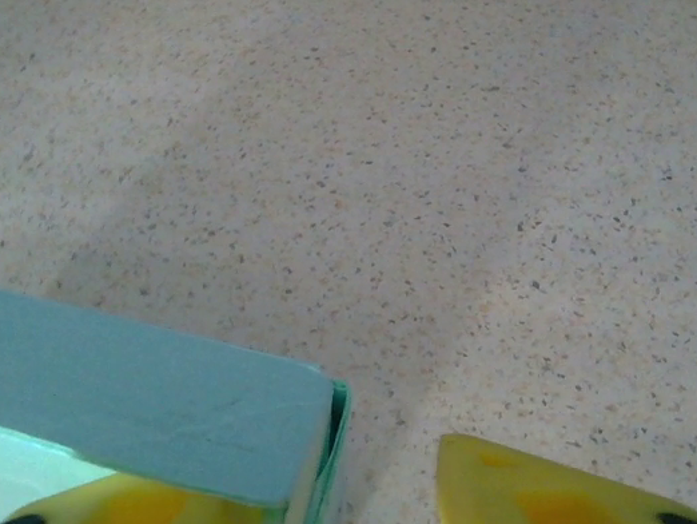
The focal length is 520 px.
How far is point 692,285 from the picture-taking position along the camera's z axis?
0.771 ft

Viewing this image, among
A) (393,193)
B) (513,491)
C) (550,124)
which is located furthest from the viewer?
(550,124)

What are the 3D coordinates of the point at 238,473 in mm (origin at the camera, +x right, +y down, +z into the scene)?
(-16, 31, 76)

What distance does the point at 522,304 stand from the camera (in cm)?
22.8

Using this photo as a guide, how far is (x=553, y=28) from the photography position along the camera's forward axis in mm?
333

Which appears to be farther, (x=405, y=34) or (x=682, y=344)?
(x=405, y=34)

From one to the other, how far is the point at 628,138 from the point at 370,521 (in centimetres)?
23.5

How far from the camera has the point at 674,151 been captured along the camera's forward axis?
0.913ft

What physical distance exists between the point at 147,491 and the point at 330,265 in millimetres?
169

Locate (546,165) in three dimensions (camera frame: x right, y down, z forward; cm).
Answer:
(10.2, -5.0, 27.1)

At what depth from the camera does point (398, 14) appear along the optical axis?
338 mm

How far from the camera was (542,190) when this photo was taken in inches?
10.32

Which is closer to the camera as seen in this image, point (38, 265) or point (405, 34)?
point (38, 265)

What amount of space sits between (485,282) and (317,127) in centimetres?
12.3

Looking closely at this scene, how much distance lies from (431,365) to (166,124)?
0.622 feet

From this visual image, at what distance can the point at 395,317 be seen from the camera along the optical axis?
22.3 cm

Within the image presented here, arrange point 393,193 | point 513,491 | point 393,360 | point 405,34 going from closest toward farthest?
point 513,491
point 393,360
point 393,193
point 405,34

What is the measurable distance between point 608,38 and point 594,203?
5.43 inches

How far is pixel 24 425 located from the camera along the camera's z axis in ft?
0.24

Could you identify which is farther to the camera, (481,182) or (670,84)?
(670,84)

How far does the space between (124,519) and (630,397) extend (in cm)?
19.8

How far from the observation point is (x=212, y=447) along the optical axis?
0.08m

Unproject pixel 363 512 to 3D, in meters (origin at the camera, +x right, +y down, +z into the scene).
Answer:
(0.005, 0.088, 0.183)
